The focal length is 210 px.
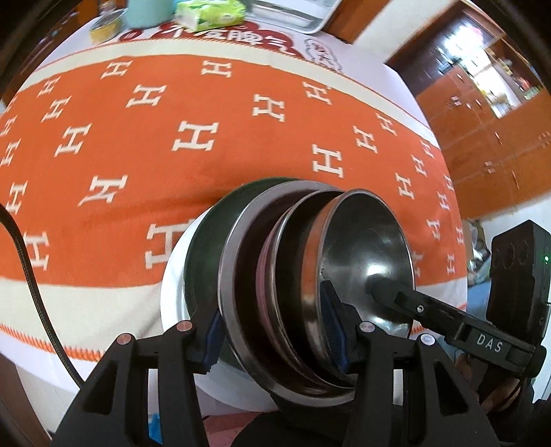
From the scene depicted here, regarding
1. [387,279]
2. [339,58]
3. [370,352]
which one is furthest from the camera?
[339,58]

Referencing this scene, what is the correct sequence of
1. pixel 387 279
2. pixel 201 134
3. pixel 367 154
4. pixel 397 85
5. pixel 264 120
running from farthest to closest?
1. pixel 397 85
2. pixel 367 154
3. pixel 264 120
4. pixel 201 134
5. pixel 387 279

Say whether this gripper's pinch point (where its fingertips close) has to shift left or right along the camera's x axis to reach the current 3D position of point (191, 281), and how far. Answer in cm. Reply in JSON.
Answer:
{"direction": "left", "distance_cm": 6.0}

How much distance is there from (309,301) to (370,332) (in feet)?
0.105

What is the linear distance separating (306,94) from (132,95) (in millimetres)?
267

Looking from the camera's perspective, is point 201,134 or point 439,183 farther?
point 439,183

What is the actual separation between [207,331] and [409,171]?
43.0 cm

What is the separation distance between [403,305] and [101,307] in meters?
0.252

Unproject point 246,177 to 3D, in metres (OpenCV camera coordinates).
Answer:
(-0.029, -0.060, 0.220)

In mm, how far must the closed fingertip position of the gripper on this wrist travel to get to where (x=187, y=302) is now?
65

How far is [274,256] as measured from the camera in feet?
0.326

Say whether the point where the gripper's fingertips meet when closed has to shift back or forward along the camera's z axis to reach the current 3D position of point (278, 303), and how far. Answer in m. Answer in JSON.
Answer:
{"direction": "back", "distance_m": 0.032}

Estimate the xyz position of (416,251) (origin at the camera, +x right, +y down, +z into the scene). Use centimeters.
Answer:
(23.9, 3.1, 29.6)

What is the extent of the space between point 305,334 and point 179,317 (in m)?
0.110

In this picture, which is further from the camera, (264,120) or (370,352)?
(264,120)

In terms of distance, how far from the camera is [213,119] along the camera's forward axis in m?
0.223

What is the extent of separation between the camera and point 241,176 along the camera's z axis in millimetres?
218

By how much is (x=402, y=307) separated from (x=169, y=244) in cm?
19.7

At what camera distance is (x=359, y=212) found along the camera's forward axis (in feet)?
0.453

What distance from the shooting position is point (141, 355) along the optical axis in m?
0.061

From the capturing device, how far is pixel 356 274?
0.148m

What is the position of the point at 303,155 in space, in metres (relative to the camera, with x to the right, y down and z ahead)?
(0.038, -0.098, 0.254)

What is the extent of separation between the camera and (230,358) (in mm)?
139

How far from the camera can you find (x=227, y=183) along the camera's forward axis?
0.210 meters

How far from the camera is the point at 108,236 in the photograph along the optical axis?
0.157 m

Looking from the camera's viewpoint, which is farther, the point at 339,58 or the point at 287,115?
the point at 339,58

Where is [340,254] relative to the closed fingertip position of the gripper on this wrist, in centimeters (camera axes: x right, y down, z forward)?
(4.8, -1.9, 1.8)
